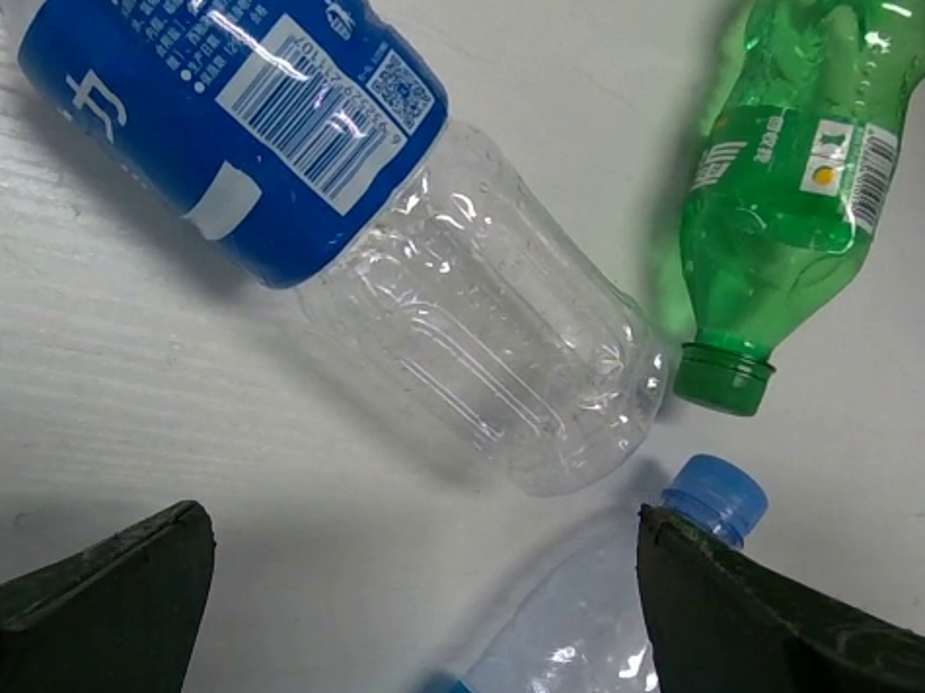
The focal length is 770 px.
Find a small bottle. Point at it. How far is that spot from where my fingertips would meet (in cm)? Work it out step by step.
Where the fingertips would meet: pixel (421, 521), depth ≈ 14.9 cm
Small bottle: pixel (846, 34), depth ≈ 23.9 cm
Forward = object depth - fingertip depth = 23.9 - 14.9 = 9.0 cm
Right of the fingertips ≈ 13.1 cm
Down from the fingertips ≈ -14.4 cm
Total distance = sqrt(forward^2 + right^2 + down^2) = sqrt(9.0^2 + 13.1^2 + (-14.4)^2) = 21.4 cm
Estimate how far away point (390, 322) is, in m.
0.18
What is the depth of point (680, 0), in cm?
26.2
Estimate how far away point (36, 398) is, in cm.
18.9
